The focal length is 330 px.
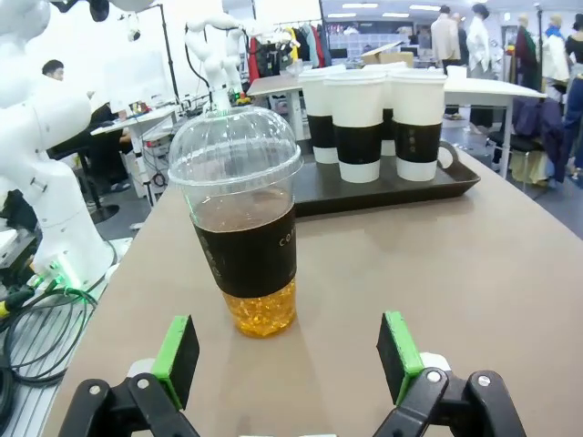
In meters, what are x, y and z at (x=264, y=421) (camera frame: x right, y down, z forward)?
(-0.019, 0.133, 0.198)

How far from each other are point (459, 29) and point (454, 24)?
11.4 cm

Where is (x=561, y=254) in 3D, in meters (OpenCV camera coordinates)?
(0.312, 0.033, 0.291)

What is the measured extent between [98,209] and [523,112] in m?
3.833

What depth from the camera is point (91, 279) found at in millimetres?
572

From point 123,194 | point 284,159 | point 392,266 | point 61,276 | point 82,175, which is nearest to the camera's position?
point 284,159

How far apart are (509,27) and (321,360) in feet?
17.858

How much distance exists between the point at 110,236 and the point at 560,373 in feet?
8.771

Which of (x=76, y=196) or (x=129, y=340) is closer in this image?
(x=129, y=340)

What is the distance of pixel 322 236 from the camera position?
39.3cm

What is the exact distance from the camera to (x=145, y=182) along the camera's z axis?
2.432 metres

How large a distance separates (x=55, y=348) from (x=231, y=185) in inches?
20.47

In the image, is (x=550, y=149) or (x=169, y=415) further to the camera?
(x=550, y=149)

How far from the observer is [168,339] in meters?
0.112

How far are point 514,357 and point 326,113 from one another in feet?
1.490

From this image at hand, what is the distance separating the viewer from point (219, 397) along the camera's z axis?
218 millimetres

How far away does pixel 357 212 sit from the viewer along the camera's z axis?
0.432m

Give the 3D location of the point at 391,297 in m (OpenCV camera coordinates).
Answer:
(0.091, 0.065, 0.290)

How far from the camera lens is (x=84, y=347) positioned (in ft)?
0.876

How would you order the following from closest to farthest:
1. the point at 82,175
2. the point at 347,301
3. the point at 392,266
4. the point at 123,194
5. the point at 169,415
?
the point at 169,415, the point at 347,301, the point at 392,266, the point at 82,175, the point at 123,194

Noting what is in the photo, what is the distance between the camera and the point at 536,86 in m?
3.136

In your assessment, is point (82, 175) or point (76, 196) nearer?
point (76, 196)

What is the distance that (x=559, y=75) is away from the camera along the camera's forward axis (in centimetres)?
249.7
